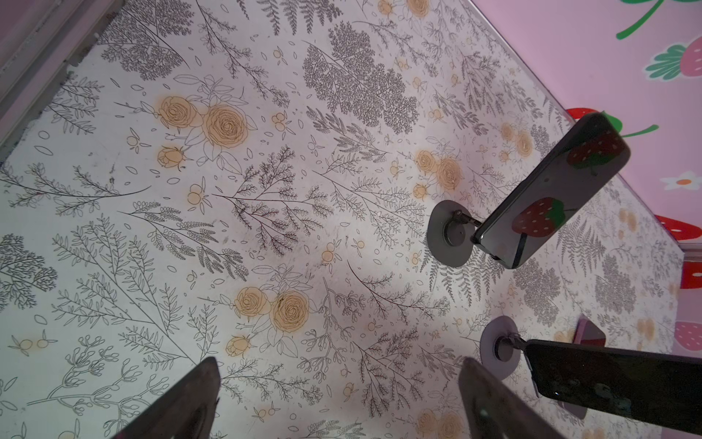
lateral correction for the round-based stand at (501, 355) = right
the round-based stand at (501, 355) forward distance from tips along the approach axis = 0.169 m
distance from camera to the phone at (591, 154) = 0.226 m
the phone at (591, 154) offset from gripper (L/R) = 0.230 m to the right
